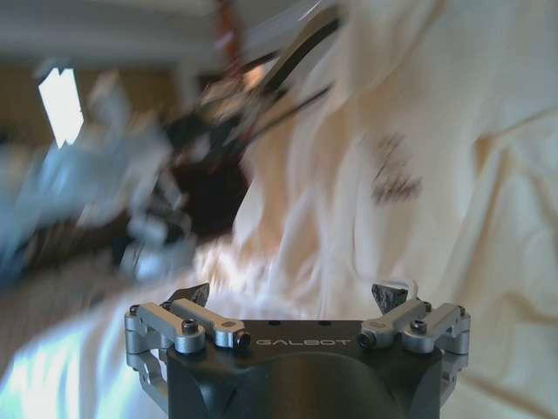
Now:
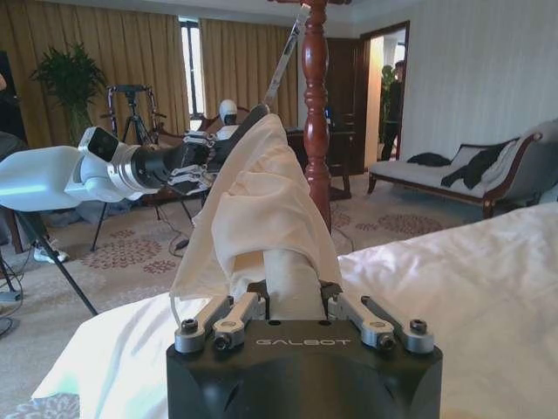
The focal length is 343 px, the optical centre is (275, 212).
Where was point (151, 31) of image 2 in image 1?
out of view
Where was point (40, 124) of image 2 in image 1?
out of view
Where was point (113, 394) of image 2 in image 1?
out of view
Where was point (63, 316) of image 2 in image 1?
out of view
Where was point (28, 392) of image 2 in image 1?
out of view
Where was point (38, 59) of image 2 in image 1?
out of view
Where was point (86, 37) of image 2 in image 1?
out of view
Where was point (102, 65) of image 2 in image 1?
out of view
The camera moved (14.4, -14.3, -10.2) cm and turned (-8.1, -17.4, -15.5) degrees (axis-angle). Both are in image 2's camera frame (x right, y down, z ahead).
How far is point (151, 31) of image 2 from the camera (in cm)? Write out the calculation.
Match in image 1: out of view, so can't triangulate
Estimated depth ≈ 456.2 cm
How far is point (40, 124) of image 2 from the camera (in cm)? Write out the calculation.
Match in image 1: out of view, so can't triangulate
Estimated depth ≈ 414.0 cm
